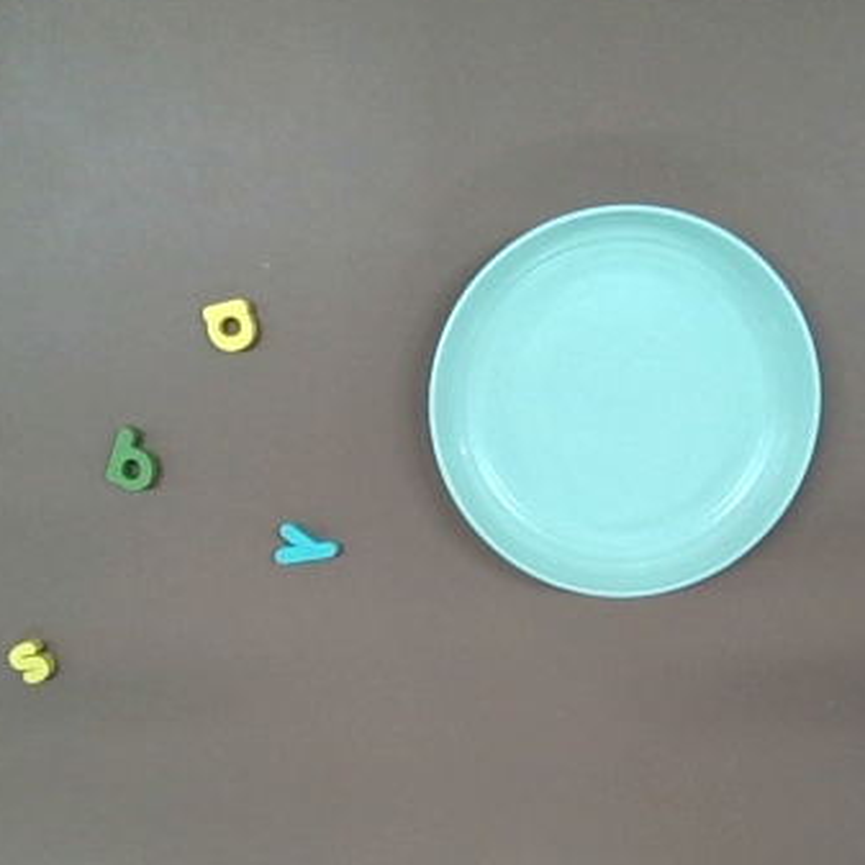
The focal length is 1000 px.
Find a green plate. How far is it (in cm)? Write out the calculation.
Pixel: (627, 360)
Endpoints: (587, 591), (663, 208)
Span in the image = √((663 − 587)² + (591 − 208)²) = 390 px
Actual span ≈ 19.9 cm
Distance = focal length × actual span ÷ span in the image = 1000 × 19.9 ÷ 390 = 51.0 cm
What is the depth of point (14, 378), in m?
0.541
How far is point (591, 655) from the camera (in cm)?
57.2
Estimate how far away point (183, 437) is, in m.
0.546
